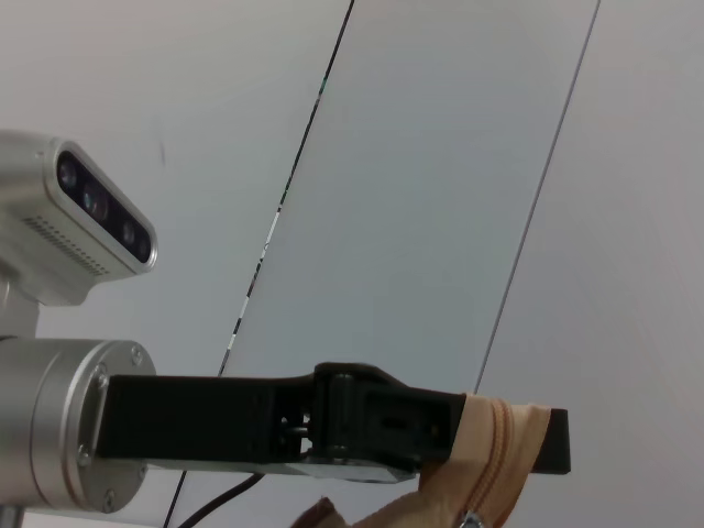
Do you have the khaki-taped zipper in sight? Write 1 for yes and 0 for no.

1

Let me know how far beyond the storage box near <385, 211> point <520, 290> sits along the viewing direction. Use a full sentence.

I don't see the storage box anywhere in the frame.

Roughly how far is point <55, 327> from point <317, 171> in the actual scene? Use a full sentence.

The segment joining point <55, 327> and point <317, 171> has a length of 13.7 inches.

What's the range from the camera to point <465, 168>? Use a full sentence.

Point <465, 168> has a depth from the camera of 25.2 inches.

